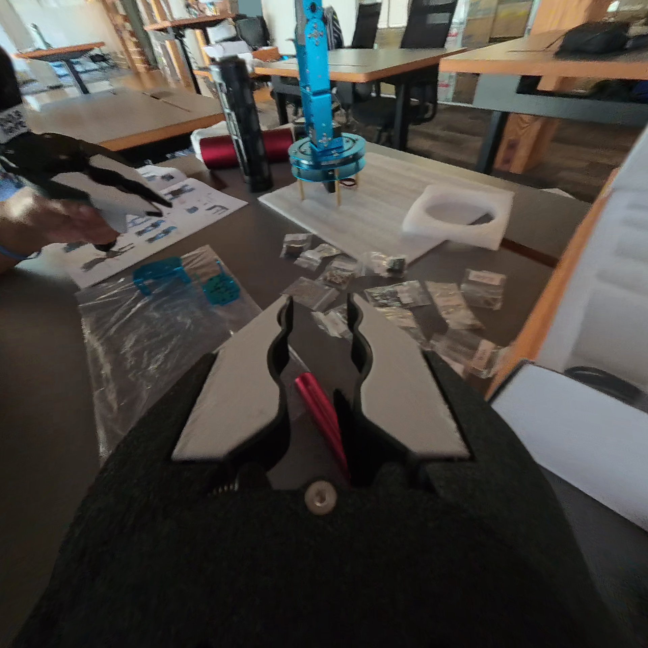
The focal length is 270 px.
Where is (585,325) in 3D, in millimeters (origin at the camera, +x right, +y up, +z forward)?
(191, -1, 199)

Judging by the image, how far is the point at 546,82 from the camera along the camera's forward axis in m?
0.901

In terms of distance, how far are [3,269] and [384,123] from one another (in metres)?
2.208

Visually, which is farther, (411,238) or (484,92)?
(484,92)

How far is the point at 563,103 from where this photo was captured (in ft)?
2.685

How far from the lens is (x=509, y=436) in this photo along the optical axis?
0.218 ft

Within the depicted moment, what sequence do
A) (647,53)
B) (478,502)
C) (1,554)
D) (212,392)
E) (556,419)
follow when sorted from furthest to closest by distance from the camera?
(647,53) > (1,554) > (556,419) > (212,392) > (478,502)

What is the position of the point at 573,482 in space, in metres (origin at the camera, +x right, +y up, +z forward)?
(0.156, -0.099, 0.170)

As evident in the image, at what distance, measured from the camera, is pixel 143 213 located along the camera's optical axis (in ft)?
0.970

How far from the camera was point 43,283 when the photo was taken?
1.269 feet

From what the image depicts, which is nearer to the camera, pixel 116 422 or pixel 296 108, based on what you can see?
pixel 116 422

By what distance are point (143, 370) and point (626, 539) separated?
37.5cm

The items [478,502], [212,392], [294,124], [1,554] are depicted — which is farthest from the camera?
[294,124]

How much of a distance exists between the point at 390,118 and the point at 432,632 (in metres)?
2.407

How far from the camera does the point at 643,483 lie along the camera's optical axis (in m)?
0.137

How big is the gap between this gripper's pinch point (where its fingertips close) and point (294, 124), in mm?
626

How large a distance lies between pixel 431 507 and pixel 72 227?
17.68 inches

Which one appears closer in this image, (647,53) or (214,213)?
(214,213)

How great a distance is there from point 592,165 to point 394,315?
2907 mm

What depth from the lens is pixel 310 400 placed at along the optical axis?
0.215 metres

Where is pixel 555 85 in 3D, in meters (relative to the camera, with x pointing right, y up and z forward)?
(0.760, 0.783, 0.892)

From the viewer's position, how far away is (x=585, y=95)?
2.639 ft

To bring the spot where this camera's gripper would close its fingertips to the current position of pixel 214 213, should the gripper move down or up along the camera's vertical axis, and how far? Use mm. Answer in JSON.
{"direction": "up", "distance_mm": 181}

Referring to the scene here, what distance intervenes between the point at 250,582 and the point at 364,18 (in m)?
4.485

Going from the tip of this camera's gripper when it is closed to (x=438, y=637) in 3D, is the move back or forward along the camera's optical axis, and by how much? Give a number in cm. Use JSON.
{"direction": "back", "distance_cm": 11.5}

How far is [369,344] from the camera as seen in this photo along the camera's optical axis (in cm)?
9.8

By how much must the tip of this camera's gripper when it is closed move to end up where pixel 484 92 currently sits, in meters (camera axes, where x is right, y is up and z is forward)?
(0.566, 0.802, 0.808)
